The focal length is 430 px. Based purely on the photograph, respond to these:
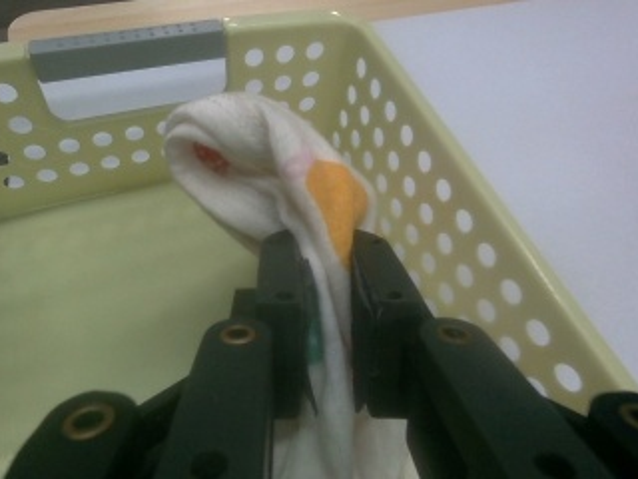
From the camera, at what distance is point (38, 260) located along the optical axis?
0.196m

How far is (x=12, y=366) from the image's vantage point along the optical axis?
171 mm

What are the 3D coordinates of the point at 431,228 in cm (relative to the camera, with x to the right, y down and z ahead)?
(4.6, -0.5, 18.4)

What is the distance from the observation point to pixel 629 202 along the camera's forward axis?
0.291 m

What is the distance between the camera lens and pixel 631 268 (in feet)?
0.860

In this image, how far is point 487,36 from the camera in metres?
0.364

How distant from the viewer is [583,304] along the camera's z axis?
244mm

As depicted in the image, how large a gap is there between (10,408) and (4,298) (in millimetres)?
50

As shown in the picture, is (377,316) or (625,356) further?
(625,356)

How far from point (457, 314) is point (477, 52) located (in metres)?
0.254

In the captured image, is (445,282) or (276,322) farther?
(445,282)

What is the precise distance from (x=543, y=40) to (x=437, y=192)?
284 mm

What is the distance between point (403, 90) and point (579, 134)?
0.201m

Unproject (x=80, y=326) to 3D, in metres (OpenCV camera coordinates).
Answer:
(-0.108, 0.039, 0.185)

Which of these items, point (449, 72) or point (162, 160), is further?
point (449, 72)

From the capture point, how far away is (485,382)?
0.062m

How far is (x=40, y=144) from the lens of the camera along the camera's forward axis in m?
0.182
